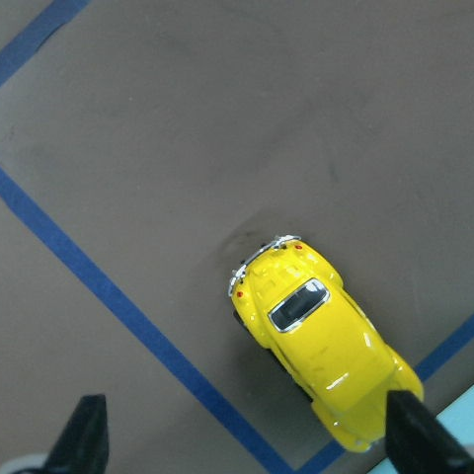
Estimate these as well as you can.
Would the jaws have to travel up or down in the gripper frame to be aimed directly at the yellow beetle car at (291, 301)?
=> up
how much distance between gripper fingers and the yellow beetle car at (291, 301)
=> 2.0in
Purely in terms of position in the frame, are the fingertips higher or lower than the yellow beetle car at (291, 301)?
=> lower
